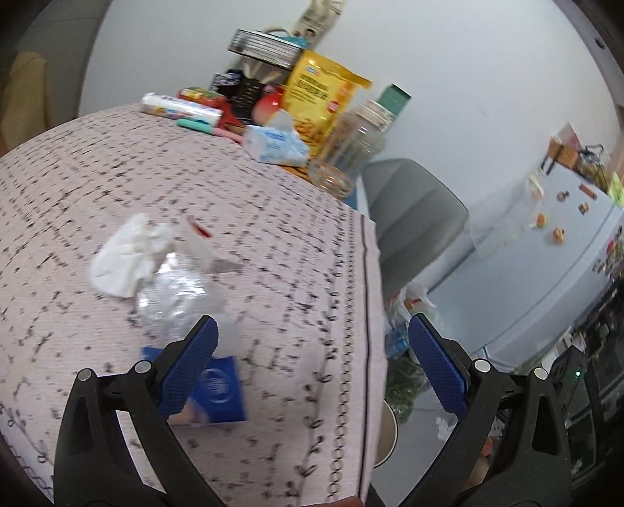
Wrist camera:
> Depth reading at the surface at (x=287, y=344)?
21.7 cm.
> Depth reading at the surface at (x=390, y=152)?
87.8 cm.
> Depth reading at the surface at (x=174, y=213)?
25.4 cm.
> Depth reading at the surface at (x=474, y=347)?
79.2 cm.
